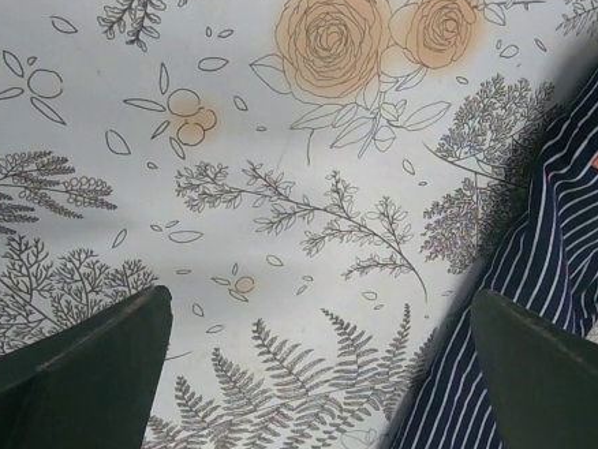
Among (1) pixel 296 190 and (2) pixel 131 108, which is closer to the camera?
(2) pixel 131 108

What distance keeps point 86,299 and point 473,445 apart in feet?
0.684

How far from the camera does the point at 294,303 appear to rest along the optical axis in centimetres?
21.5

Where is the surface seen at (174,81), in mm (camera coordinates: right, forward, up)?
(-36, 157, 41)

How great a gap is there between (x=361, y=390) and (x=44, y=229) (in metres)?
0.164

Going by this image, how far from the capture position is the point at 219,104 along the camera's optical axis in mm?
165

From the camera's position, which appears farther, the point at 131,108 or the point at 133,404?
the point at 131,108

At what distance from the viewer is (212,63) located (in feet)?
0.522

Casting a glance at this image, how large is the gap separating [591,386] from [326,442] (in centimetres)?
20.9

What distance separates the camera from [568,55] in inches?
8.25

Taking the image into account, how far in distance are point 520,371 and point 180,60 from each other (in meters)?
0.121

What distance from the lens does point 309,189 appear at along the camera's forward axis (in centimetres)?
19.3

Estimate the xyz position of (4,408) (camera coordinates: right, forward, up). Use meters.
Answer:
(-0.041, 0.075, -0.025)

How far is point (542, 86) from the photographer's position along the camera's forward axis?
8.36 inches

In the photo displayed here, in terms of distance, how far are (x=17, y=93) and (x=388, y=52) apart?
0.368 feet

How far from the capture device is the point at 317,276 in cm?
21.3

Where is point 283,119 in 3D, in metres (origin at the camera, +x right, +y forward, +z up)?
(-0.005, 0.176, 0.034)

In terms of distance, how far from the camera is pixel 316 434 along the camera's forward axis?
261 millimetres

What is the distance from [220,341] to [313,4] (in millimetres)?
126

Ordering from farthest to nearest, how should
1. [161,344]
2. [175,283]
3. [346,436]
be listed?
[346,436] → [175,283] → [161,344]

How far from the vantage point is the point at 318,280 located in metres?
0.214

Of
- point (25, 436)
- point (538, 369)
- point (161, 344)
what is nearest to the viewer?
point (25, 436)
